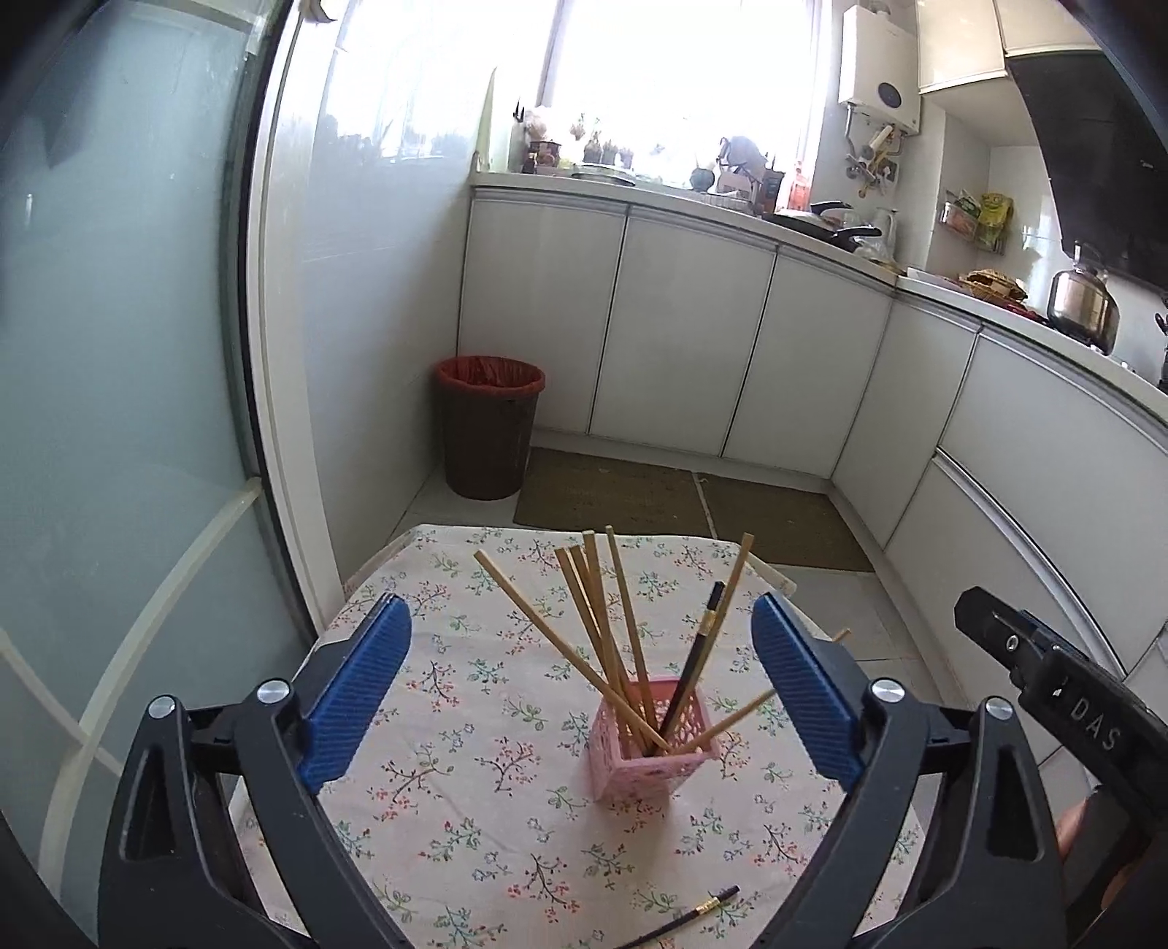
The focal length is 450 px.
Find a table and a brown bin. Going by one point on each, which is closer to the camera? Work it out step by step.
Table: pixel (453, 730), depth ≈ 34.5 cm
Brown bin: pixel (487, 431), depth ≈ 99.9 cm
Comparison: 34.5 < 99.9
Closer: table
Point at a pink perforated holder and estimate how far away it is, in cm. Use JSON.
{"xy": [652, 738], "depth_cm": 29.5}
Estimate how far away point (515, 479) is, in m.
1.120
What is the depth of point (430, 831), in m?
0.256
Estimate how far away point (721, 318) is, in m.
1.102
